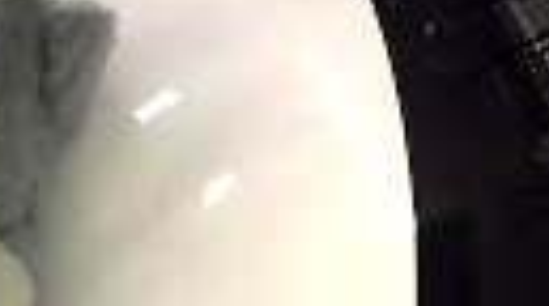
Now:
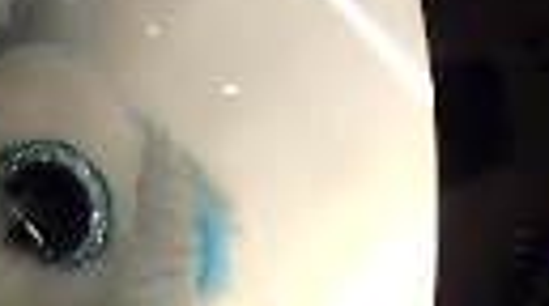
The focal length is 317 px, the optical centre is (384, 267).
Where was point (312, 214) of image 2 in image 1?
out of view
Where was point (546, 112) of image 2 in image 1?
[513, 262]
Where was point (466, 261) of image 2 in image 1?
out of view
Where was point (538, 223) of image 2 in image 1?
out of view
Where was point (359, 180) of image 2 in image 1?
out of view
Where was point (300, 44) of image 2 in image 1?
out of view
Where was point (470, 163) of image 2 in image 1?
out of view
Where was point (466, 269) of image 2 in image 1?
out of view
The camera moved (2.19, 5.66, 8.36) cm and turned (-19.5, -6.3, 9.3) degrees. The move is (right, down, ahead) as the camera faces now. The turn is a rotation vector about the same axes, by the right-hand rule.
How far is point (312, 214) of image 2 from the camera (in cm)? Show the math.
Same point in image 1: out of view, so can't triangulate
Estimated depth ≈ 8.2 cm
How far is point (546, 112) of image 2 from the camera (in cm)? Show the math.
Same point in image 1: (513, 262)
Lens distortion: too large to triangulate
Estimated depth ≈ 111.8 cm
